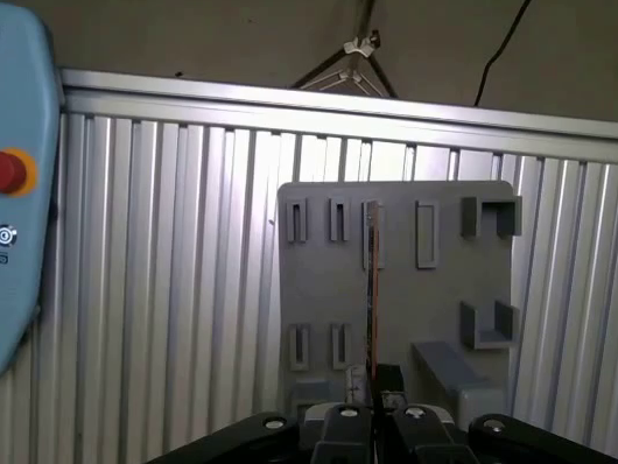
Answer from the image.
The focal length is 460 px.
From where the picture was taken, the grey plastic tray at (398,308) is about 0.403 meters away.
In this photo, of the surface at (27,190) and the surface at (425,18), the more distant one is the surface at (425,18).
The depth of the surface at (591,8) minus the depth of the surface at (79,361) comes out to 0.739 meters.
The picture puts the surface at (533,169) at a depth of 0.405 meters.
